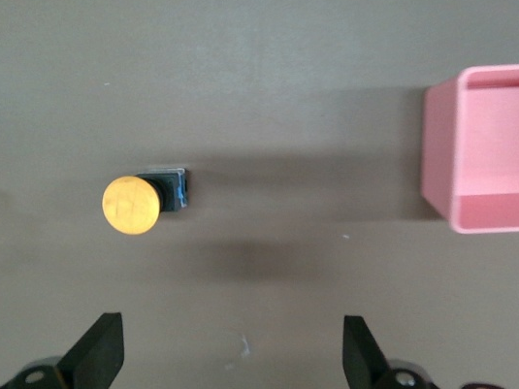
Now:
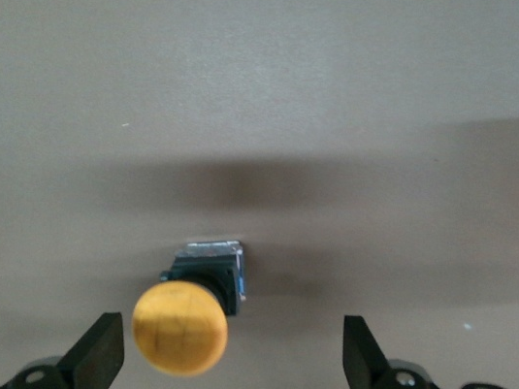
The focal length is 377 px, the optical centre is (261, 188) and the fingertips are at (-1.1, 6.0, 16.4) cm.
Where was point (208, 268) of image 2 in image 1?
[156, 178]
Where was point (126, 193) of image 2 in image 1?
[107, 132]
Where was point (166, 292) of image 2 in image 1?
[122, 181]
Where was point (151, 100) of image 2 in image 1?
[124, 67]
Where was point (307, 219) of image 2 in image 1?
[230, 155]
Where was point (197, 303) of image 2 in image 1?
[140, 188]
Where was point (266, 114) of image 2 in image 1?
[203, 80]
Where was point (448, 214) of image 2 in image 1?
[330, 154]
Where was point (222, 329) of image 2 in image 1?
[155, 205]
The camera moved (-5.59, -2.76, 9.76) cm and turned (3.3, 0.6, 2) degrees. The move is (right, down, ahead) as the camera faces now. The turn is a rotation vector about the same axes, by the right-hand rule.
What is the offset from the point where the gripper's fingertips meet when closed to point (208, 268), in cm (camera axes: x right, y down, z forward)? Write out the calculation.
In image 1: (156, 178)
Lens distortion: small
With the camera's turn undone = (156, 178) rotated by (-3.3, -0.6, -2) degrees = (152, 203)
Parallax in y = 203 - 268 = -65 px
Pixels from centre = 203 - 188 = 15 px
Depth = (focal length · move down - pixels from centre · move ahead) / parallax = (377 · (-2.76) - 15 · 9.76) / (-65) = (-1040.52 - 146.4) / (-65) = -1186.92 / (-65) = 18.3 cm
Right of the camera = (x - centre x) · depth / focal length = (208 - 261) · 18.3 / 377 = -2.6 cm
Down from the camera = (y - centre y) · depth / focal length = (268 - 188) · 18.3 / 377 = 3.9 cm
Offset = (right, down, depth) - fingertips = (-2.6, 3.9, 18.3) - (-1.1, 6.0, 16.4) = (-1.5, -2.1, 1.9) cm
Would closing now pinch that exact spot? no
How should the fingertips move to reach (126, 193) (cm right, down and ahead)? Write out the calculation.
In image 1: (107, 132)
Lens distortion: small
With the camera's turn undone = (107, 132) rotated by (-3.3, -0.6, -2) degrees = (102, 159)
Parallax in y = 159 - 193 = -34 px
Pixels from centre = 159 - 188 = -29 px
Depth = (focal length · move down - pixels from centre · move ahead) / parallax = (377 · (-2.76) - (-29) · 9.76) / (-34) = (-1040.52 - (-283.04)) / (-34) = -757.48 / (-34) = 22.3 cm
Right of the camera = (x - centre x) · depth / focal length = (126 - 261) · 22.3 / 377 = -8.0 cm
Down from the camera = (y - centre y) · depth / focal length = (193 - 188) · 22.3 / 377 = 0.3 cm
Offset = (right, down, depth) - fingertips = (-8.0, 0.3, 22.3) - (-1.1, 6.0, 16.4) = (-6.9, -5.7, 5.9) cm
Would closing now pinch that exact spot? no
